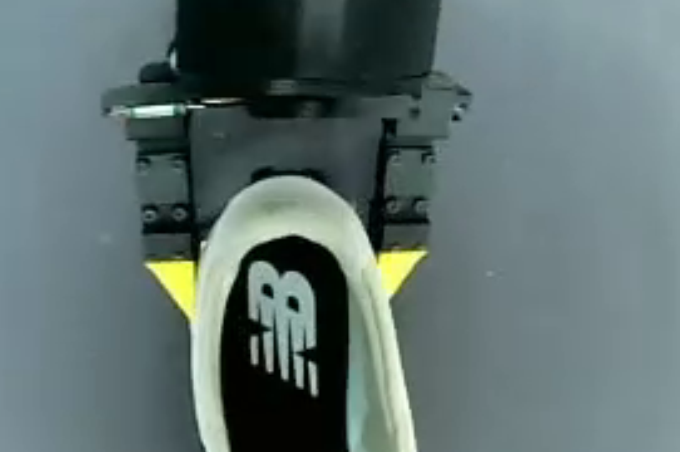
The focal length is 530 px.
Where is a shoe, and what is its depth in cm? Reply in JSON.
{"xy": [302, 413], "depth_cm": 23.1}
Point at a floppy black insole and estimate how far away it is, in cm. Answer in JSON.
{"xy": [287, 327], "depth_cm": 22.9}
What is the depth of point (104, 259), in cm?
25.1
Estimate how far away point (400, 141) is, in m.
0.194
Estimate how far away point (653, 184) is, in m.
0.315
